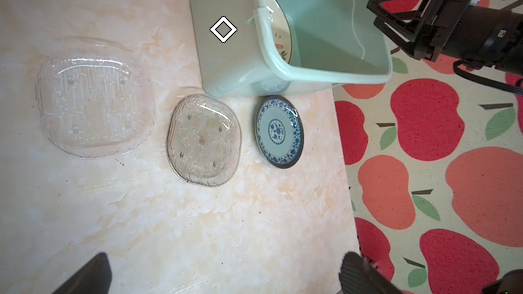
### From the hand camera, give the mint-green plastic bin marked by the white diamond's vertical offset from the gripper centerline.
up: 5.0 cm

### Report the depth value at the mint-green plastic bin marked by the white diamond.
about 36.0 cm

